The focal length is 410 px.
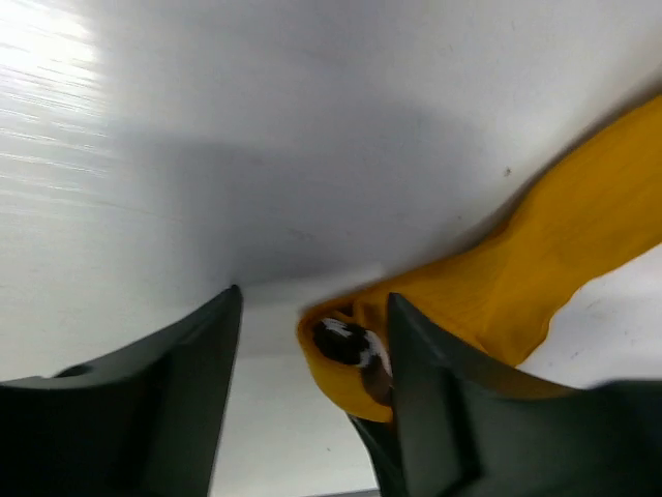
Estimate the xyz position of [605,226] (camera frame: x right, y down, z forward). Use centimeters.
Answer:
(11.2, -1.0, 16.3)

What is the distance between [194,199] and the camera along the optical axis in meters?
0.12

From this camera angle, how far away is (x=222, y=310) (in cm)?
12.2

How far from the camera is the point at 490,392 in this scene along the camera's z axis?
2.36 inches

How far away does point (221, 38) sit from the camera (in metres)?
0.10

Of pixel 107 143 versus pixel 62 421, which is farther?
pixel 107 143

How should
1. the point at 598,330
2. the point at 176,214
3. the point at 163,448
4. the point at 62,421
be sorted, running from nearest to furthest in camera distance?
the point at 62,421 < the point at 163,448 < the point at 176,214 < the point at 598,330

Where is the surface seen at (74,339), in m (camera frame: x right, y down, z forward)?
(-0.095, 0.033, 0.149)

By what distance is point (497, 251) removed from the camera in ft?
0.53

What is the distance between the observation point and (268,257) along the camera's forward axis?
0.474ft

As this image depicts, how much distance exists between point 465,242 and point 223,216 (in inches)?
3.74

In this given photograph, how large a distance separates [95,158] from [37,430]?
7.9cm

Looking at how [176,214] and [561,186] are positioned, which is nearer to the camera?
[176,214]

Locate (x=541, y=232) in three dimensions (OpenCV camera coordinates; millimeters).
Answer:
(85, -7, 161)

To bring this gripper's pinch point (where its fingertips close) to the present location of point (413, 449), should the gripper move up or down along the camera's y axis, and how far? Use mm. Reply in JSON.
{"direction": "down", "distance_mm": 31}

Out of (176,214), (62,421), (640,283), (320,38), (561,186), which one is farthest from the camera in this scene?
(640,283)

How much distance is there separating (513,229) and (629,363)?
0.21 meters

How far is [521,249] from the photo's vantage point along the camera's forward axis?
163 mm

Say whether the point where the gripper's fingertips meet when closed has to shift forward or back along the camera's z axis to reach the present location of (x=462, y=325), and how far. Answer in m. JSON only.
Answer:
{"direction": "forward", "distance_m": 0.038}

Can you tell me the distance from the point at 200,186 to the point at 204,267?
1.28 inches

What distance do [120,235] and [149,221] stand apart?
1.1 cm

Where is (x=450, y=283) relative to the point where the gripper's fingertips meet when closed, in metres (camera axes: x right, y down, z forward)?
(0.056, -0.004, 0.019)

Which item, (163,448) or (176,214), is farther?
(176,214)

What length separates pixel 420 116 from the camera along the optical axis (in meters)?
0.12

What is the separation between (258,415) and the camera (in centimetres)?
21.8

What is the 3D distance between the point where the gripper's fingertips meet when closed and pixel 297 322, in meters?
0.03
